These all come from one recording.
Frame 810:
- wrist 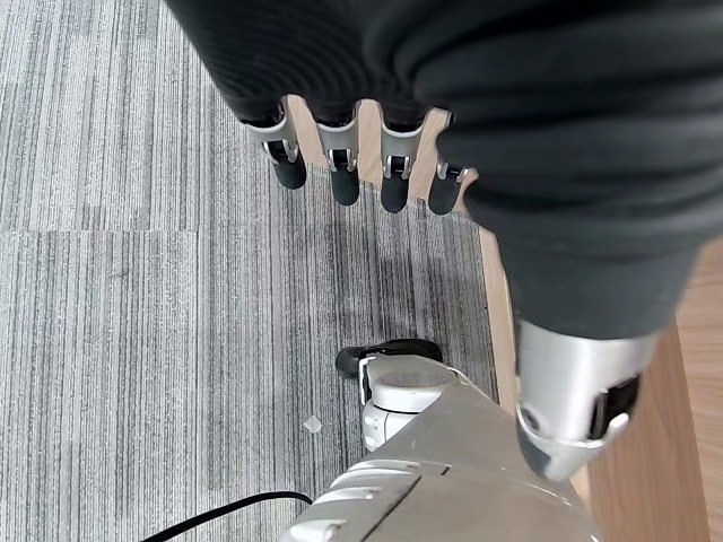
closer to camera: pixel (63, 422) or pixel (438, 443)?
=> pixel (438, 443)
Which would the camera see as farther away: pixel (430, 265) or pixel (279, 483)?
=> pixel (430, 265)
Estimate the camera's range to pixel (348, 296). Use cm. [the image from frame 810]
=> 63.3
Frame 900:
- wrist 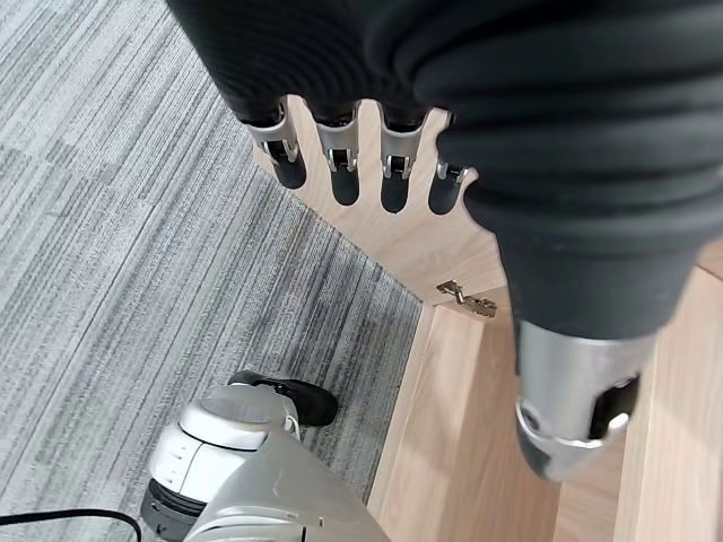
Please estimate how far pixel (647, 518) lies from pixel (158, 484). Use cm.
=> 35.3
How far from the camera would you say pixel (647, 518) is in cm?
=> 25.6
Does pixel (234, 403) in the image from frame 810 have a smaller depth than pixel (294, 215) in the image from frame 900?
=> yes
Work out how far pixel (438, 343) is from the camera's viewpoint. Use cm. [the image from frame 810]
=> 65.2
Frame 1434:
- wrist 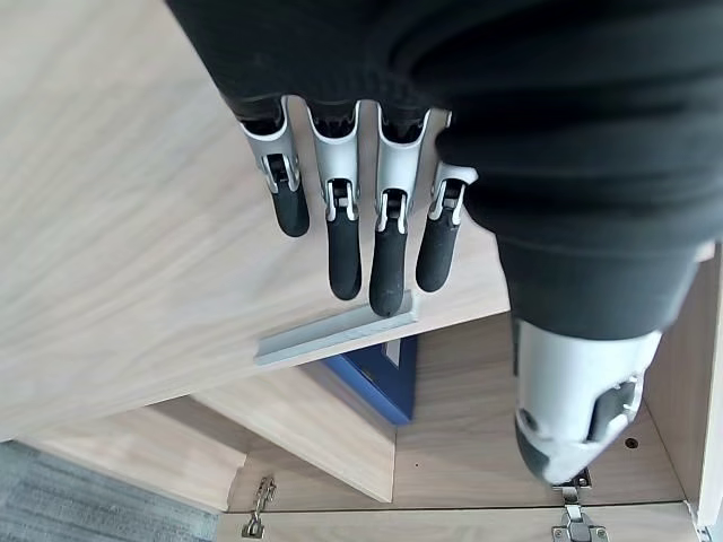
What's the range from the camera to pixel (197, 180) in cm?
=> 15.8
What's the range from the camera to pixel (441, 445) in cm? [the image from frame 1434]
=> 58.6
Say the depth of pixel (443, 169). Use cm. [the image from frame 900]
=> 15.2
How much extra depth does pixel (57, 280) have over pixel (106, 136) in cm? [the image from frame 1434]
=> 7.2
